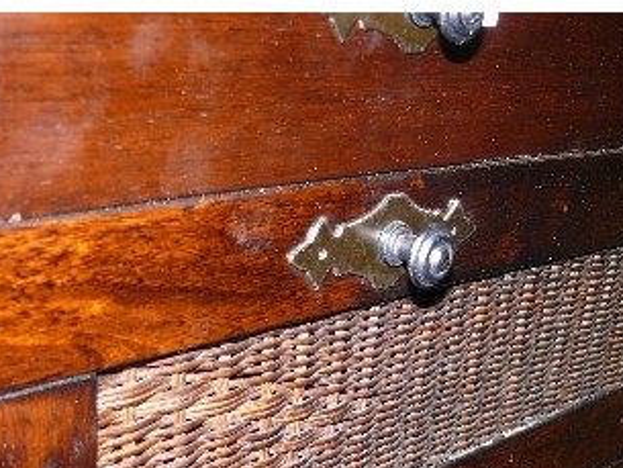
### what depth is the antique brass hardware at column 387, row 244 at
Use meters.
It's 0.964 meters away.

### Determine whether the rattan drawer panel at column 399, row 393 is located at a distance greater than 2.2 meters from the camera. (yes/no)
No.

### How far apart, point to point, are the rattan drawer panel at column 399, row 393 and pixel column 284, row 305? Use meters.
I get 0.164 meters.

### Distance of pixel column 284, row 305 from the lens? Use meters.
Somewhere near 0.934 meters.

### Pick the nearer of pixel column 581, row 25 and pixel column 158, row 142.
Going with pixel column 158, row 142.

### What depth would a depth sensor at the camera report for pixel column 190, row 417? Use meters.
It's about 0.941 meters away.

